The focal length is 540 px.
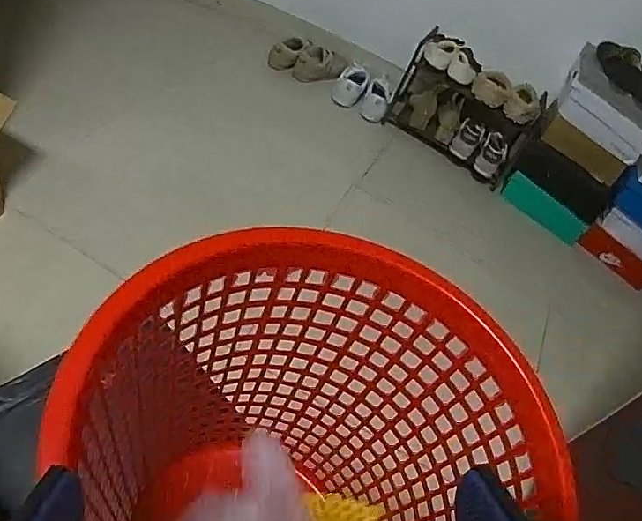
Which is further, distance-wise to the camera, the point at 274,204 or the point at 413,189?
the point at 413,189

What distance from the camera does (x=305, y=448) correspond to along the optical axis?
1.089 ft

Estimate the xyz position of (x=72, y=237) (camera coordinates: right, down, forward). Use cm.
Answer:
(-48.6, -5.5, 99.7)

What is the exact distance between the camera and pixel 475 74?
1.455 metres

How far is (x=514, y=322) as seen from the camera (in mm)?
1258

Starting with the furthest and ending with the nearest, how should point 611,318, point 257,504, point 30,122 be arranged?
point 611,318
point 30,122
point 257,504

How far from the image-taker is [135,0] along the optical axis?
5.671 feet

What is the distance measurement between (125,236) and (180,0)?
120.8 cm

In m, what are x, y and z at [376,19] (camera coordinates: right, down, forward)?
(0.195, -0.801, 1.679)

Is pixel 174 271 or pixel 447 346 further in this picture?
pixel 447 346

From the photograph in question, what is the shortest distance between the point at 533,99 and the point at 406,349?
4.726ft

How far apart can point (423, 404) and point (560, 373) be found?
1082mm

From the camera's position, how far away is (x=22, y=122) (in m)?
1.161

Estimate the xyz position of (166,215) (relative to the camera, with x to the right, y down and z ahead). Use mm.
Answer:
(-322, -99, 1109)

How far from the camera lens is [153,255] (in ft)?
3.397

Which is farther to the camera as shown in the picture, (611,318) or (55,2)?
(55,2)

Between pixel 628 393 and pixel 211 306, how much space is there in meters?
1.379

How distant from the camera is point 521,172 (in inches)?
60.07

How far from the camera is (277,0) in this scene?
176.7 cm

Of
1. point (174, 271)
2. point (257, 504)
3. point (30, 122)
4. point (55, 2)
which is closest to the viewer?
point (174, 271)

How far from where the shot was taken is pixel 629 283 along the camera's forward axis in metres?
1.581

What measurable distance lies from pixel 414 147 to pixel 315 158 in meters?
0.356

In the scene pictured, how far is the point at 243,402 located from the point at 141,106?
47.61 inches
